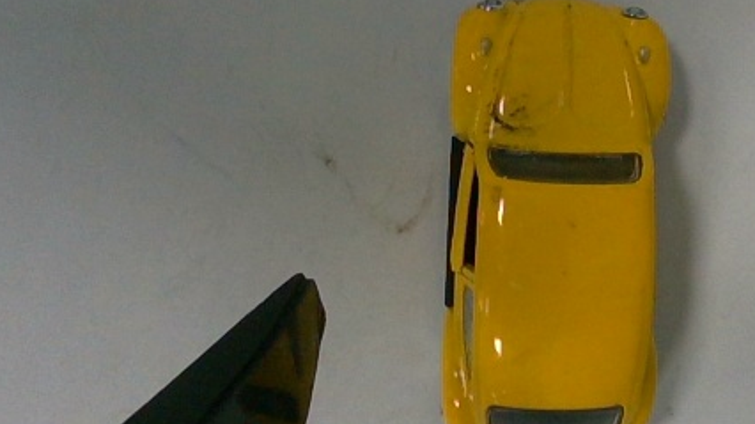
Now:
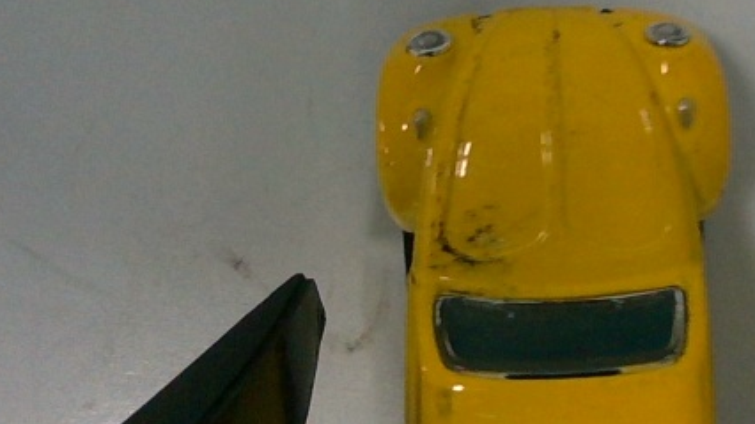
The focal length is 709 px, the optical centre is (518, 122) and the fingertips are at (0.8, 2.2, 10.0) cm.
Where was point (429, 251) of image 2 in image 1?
[485, 121]
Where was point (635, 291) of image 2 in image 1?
[610, 153]
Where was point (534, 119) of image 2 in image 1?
[555, 47]
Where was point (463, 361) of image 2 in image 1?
[507, 174]
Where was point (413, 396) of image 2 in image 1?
[465, 219]
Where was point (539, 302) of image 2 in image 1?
[552, 153]
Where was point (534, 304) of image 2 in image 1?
[549, 154]
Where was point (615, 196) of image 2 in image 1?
[602, 93]
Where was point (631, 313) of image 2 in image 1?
[608, 162]
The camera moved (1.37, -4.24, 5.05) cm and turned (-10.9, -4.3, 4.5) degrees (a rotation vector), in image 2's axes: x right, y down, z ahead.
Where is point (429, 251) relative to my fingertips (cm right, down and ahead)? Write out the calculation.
Match in image 1: (485, 121)
Lens distortion: small
With the camera's turn undone = (485, 121) rotated by (10.9, 4.3, -4.5) degrees = (533, -15)
Parallax in y = -15 - 251 = -266 px
Pixels from centre = -15 - 122 = -137 px
Depth = (focal length * move down - pixels from centre * move ahead) / parallax = (709 * (-4.24) - (-137) * 5.05) / (-266) = (-3006.16 - (-691.85)) / (-266) = -2314.31 / (-266) = 8.7 cm
Right of the camera = (x - centre x) * depth / focal length = (429 - 518) * 8.7 / 709 = -1.1 cm
Down from the camera = (y - centre y) * depth / focal length = (251 - 122) * 8.7 / 709 = 1.6 cm
Offset = (right, down, depth) - fingertips = (-1.1, 1.6, 8.7) - (0.8, 2.2, 10.0) = (-1.9, -0.6, -1.3) cm
Between the fingers? maybe
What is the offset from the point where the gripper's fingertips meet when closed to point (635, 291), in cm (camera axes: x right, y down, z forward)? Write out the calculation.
Match in image 1: (610, 153)
Lens distortion: small
With the camera's turn undone = (610, 153) rotated by (10.9, 4.3, -4.5) degrees = (663, 7)
Parallax in y = 7 - 291 = -284 px
Pixels from centre = 7 - 122 = -115 px
Depth = (focal length * move down - pixels from centre * move ahead) / parallax = (709 * (-4.24) - (-115) * 5.05) / (-284) = (-3006.16 - (-580.75)) / (-284) = -2425.41 / (-284) = 8.5 cm
Right of the camera = (x - centre x) * depth / focal length = (635 - 518) * 8.5 / 709 = 1.4 cm
Down from the camera = (y - centre y) * depth / focal length = (291 - 122) * 8.5 / 709 = 2.0 cm
Offset = (right, down, depth) - fingertips = (1.4, 2.0, 8.5) - (0.8, 2.2, 10.0) = (0.6, -0.2, -1.5) cm
Between the fingers? yes
